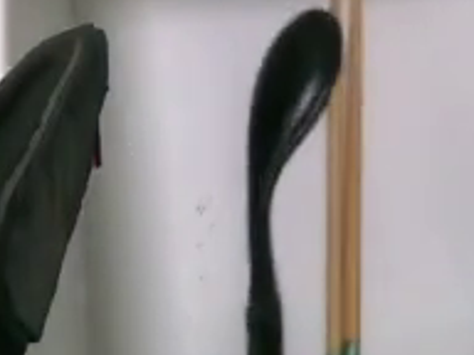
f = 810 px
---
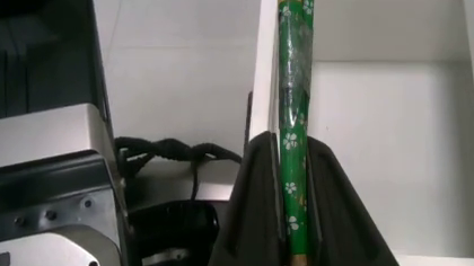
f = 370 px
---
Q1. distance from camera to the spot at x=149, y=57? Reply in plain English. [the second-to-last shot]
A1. It's roughly 14 inches from the lens.

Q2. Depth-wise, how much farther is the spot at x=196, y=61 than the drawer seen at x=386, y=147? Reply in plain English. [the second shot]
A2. My estimate is 22 inches.

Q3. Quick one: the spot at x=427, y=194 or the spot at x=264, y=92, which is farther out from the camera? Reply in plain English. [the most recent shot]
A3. The spot at x=427, y=194 is the more distant one.

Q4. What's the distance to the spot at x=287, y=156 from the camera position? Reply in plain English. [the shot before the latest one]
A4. 13 inches.

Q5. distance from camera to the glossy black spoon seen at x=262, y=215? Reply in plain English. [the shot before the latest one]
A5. Approximately 13 inches.

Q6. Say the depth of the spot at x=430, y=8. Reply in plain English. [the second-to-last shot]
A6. Estimated at 14 inches.

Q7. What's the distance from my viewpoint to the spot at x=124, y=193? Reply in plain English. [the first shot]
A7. Around 13 inches.

